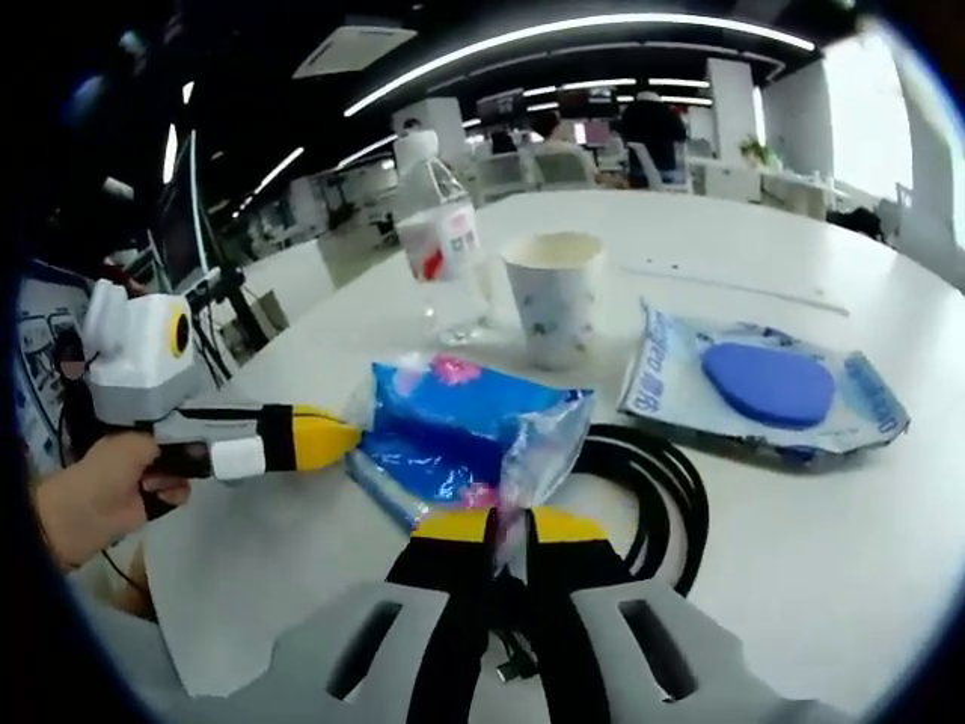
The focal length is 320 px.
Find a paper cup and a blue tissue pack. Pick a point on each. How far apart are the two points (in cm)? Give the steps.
Paper cup: pixel (554, 294), depth ≈ 17.7 cm
Blue tissue pack: pixel (460, 430), depth ≈ 15.4 cm
Difference in the image plane ≈ 8.7 cm
Depth difference = 17.7 - 15.4 = 2.3 cm
Distance = √(difference in the image plane² + depth difference²) = √(8.7² + 2.3²) = 9.0 cm
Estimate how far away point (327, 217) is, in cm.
437.8
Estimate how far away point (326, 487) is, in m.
0.176
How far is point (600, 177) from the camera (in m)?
2.065
